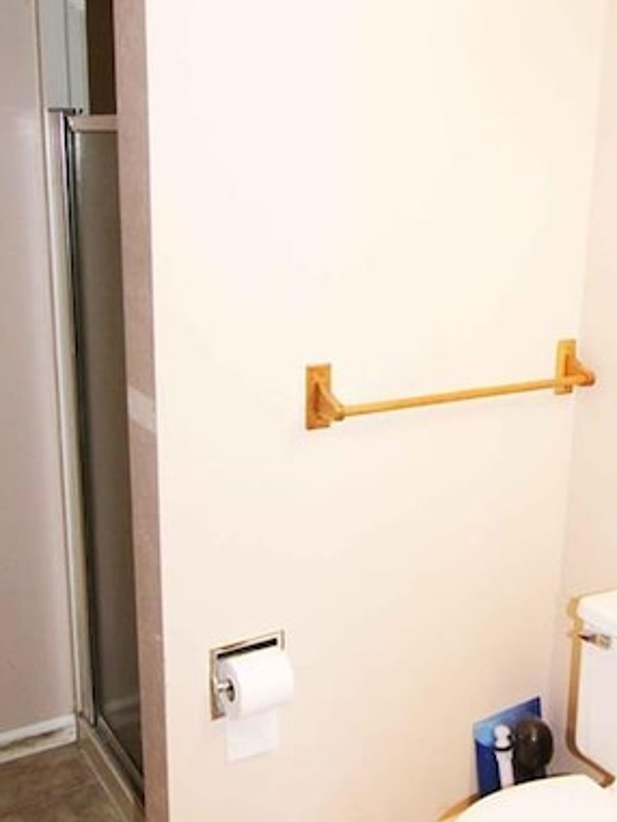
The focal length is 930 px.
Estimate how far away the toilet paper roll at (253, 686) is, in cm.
193.0
